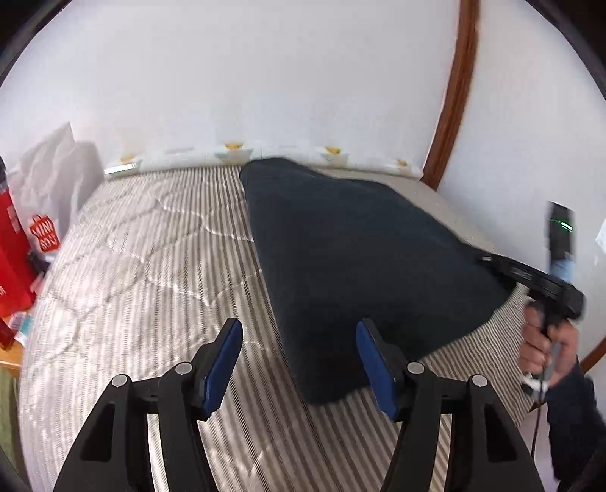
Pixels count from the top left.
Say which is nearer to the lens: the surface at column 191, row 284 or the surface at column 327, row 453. the surface at column 327, row 453
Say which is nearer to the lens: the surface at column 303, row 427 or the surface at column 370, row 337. the surface at column 370, row 337
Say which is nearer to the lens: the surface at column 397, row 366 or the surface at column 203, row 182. the surface at column 397, row 366
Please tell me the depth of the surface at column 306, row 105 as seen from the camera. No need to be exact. approx. 47 cm
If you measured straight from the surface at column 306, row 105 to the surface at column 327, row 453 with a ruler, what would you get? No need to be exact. approx. 62 cm
